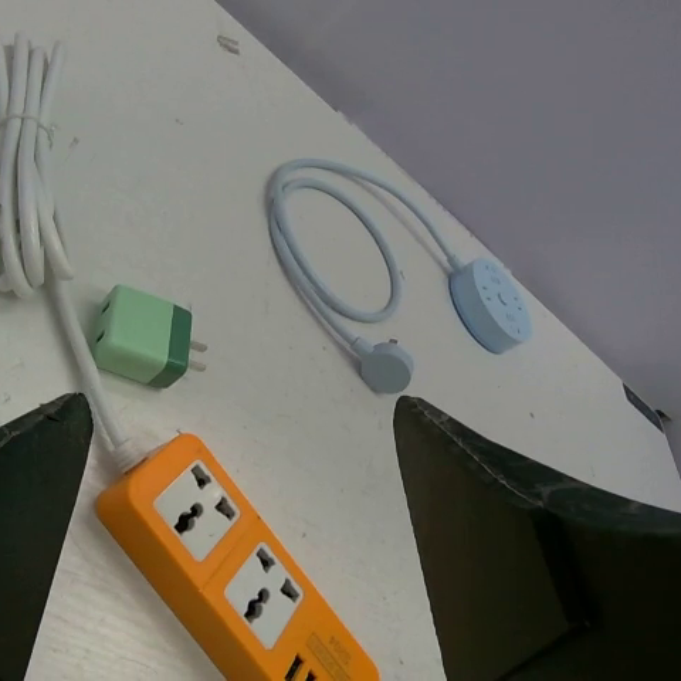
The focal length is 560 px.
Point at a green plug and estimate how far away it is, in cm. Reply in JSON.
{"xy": [145, 335], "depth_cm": 27.8}
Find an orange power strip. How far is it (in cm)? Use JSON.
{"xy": [227, 568], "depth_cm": 24.4}
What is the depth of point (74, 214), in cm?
31.7
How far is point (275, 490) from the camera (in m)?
0.32
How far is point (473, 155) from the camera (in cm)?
64.0
